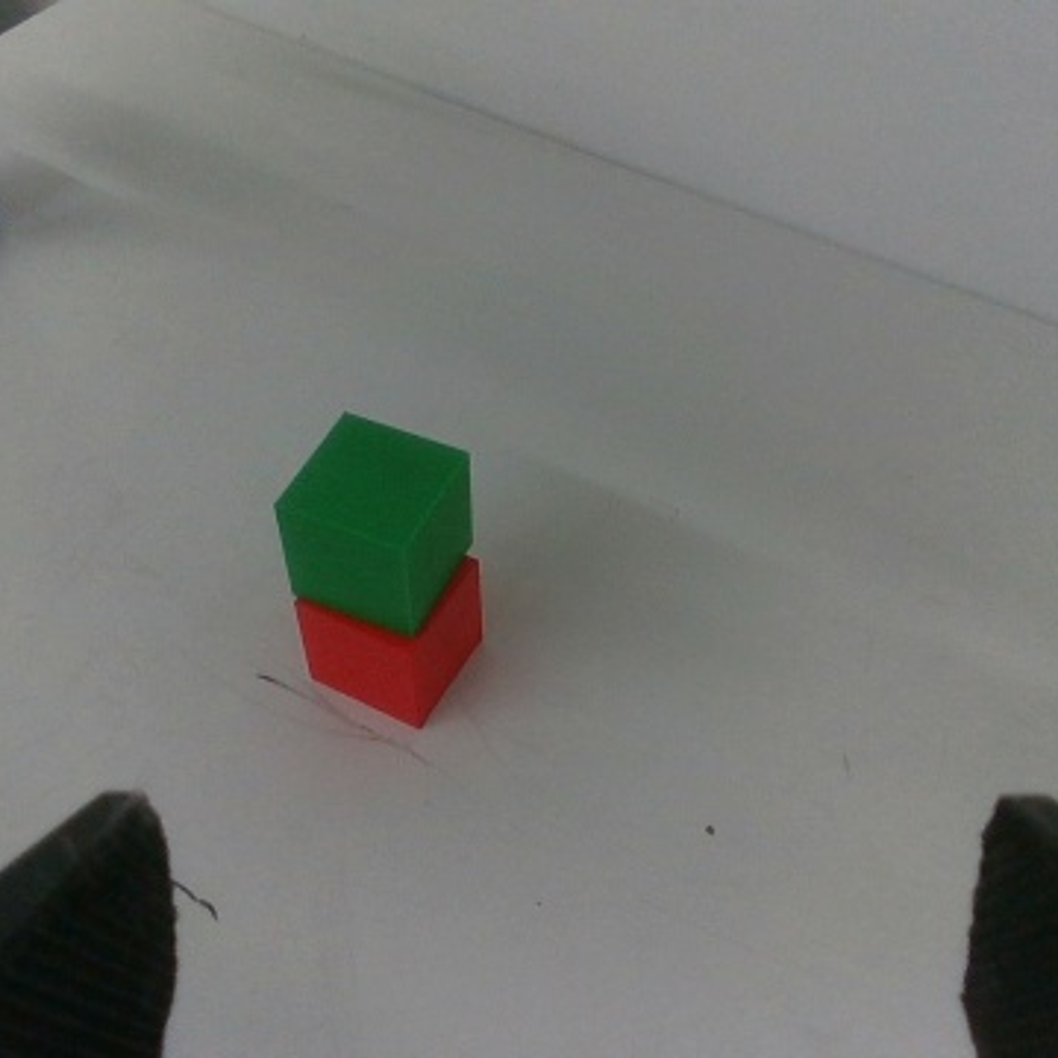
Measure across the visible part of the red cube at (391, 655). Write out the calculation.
Physical size ≈ 6.8 cm
Edges: (311, 675), (479, 634)
Apparent size = √((479 - 311)² + (675 - 634)²) = 173 px
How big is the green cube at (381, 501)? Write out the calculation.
Physical size ≈ 6.8 cm
Edges: (343, 609), (406, 432)
Apparent size = √((406 - 343)² + (609 - 432)²) = 188 px
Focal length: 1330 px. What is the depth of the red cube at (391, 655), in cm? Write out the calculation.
Depth = focal length × physical size / apparent size = 1330 × 6.8 / 173 = 52.3 cm
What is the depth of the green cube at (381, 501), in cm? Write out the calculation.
Depth = focal length × physical size / apparent size = 1330 × 6.8 / 188 = 48.1 cm
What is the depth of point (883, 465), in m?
0.606
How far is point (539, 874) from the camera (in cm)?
47.5
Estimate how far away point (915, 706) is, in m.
0.524
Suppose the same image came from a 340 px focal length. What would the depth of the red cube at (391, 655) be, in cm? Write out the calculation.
Depth = focal length × physical size / apparent size = 340 × 6.8 / 173 = 13.4 cm
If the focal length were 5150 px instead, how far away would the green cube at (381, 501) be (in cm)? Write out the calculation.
Depth = focal length × physical size / apparent size = 5150 × 6.8 / 188 = 186.3 cm
